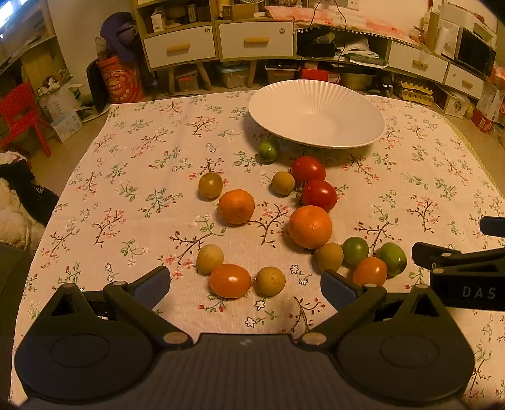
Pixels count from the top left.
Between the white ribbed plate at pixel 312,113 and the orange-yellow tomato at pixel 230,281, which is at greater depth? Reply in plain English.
As for the white ribbed plate at pixel 312,113 and the orange-yellow tomato at pixel 230,281, the farther away is the white ribbed plate.
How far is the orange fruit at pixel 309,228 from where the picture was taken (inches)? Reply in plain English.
In camera coordinates, the orange fruit at pixel 309,228 has a depth of 8.1 in.
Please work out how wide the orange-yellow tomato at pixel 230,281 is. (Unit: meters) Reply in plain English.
Width-wise, the orange-yellow tomato at pixel 230,281 comes in at 0.036 m.
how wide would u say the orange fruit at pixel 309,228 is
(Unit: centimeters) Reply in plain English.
The orange fruit at pixel 309,228 has a width of 4.1 cm.
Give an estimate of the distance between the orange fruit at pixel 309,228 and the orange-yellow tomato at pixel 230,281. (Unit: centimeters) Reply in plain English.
The direct distance between the orange fruit at pixel 309,228 and the orange-yellow tomato at pixel 230,281 works out to 8.4 cm.
